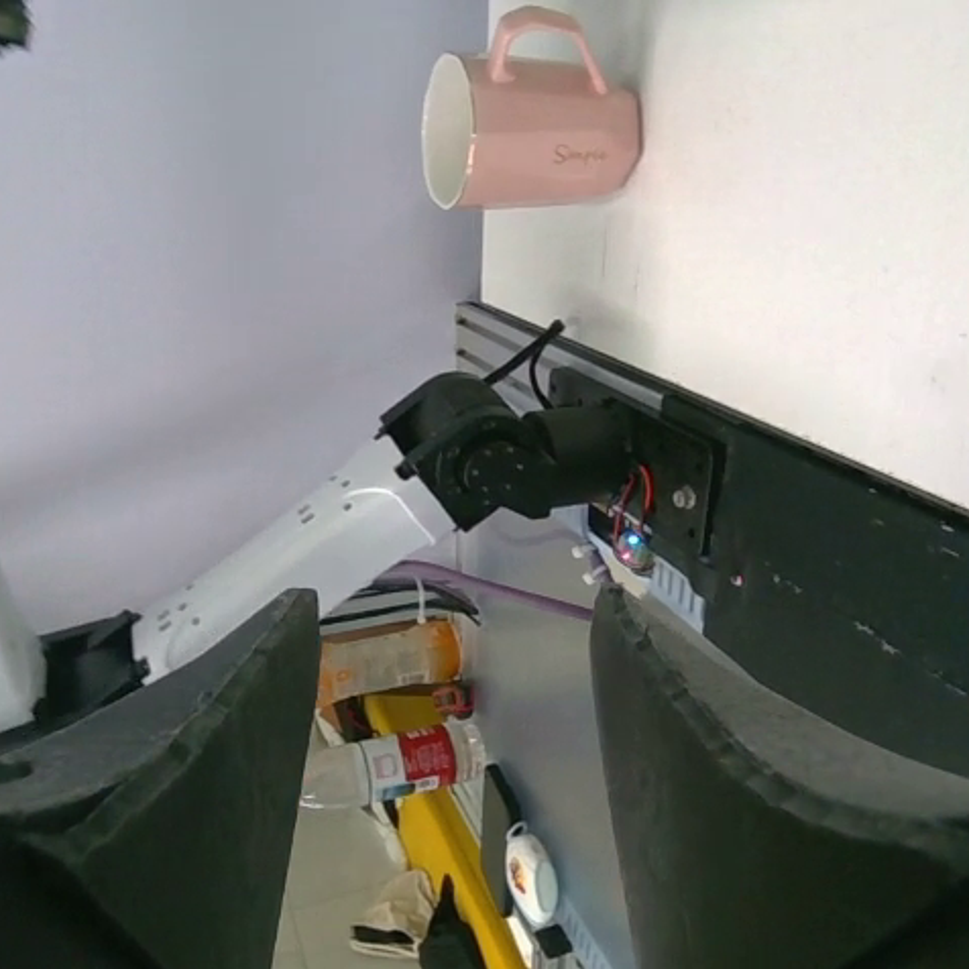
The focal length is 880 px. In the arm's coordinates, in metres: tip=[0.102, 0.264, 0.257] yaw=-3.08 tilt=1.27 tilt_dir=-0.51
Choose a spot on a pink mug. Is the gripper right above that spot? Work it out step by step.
Pink mug: at (530, 131)
Spot straight below the gripper: right of the picture
Offset right in the picture ~ -0.334 m
Offset up in the picture ~ 0.095 m
Picture right, in the arm's axes = (cos(yaw), sin(yaw)) = (cos(-3.08), sin(-3.08)) = (-0.998, -0.062)
Picture up, in the arm's axes = (-sin(yaw), cos(yaw)) = (0.062, -0.998)
Move = offset right * picture right + offset up * picture up = -0.334 * (-0.998, -0.062) + 0.095 * (0.062, -0.998) = (0.339, -0.074) m
Goal = tip + move = (0.102, 0.264) + (0.339, -0.074) = (0.441, 0.190) m
Length of the move = sqrt(0.339**2 + (-0.074)**2) = 0.347 m
Lined up (within 0.02 m)? 0.347 >= 0.02, so no
